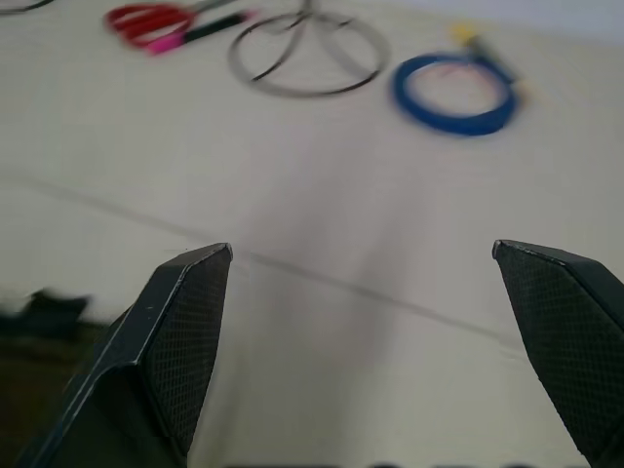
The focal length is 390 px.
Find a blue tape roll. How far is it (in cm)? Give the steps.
Location: (488, 122)
Opposite edges: (393, 82), (517, 105)
Apparent span = √((517 - 393)² + (105 - 82)²) = 126 px
True span ≈ 11.9 cm
Depth = focal length · true span / apparent span = 390 · 11.9 / 126 = 36.8 cm
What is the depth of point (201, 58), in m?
0.401
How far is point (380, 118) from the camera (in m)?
0.351
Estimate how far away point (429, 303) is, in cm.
23.9
